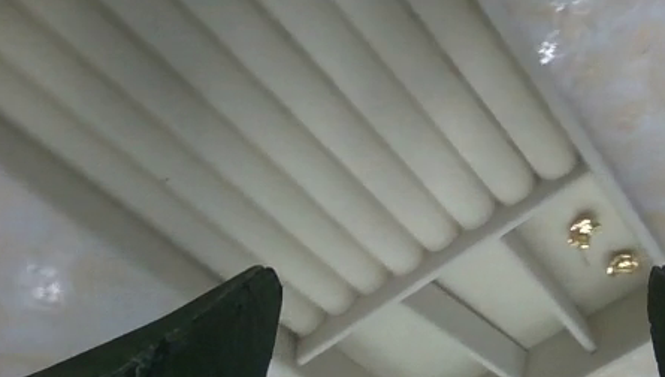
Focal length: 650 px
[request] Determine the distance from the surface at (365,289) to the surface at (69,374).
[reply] 17.7 centimeters.
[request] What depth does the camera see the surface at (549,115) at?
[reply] 21.0 centimeters.
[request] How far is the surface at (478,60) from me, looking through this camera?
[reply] 19.8 centimeters.
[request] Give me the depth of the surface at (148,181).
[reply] 22.5 centimeters.
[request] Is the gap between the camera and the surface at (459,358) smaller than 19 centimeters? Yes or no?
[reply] No.
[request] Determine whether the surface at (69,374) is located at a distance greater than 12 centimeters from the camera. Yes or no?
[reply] No.
